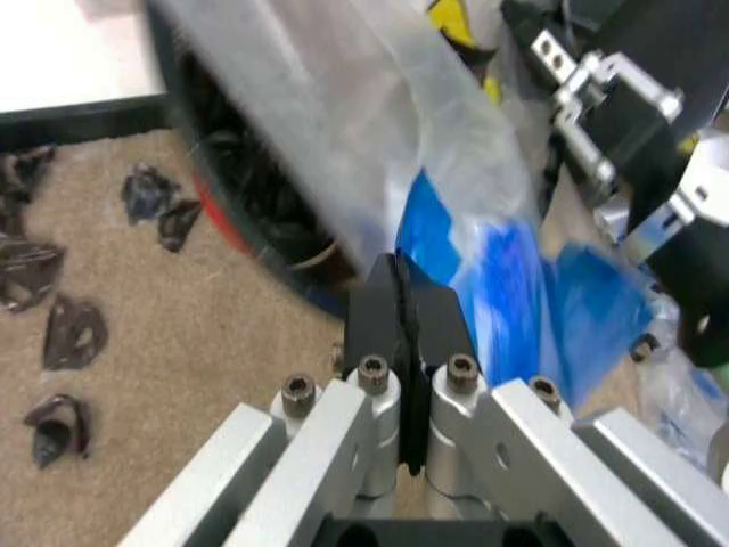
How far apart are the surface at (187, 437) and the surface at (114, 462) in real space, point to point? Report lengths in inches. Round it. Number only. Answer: 3
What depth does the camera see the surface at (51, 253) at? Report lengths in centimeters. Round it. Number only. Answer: 44
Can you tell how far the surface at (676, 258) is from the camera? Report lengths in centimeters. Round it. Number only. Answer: 19
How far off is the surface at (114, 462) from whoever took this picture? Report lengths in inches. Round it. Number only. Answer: 16
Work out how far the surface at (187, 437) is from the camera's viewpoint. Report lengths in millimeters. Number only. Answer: 439
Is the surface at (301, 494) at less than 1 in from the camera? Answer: No.
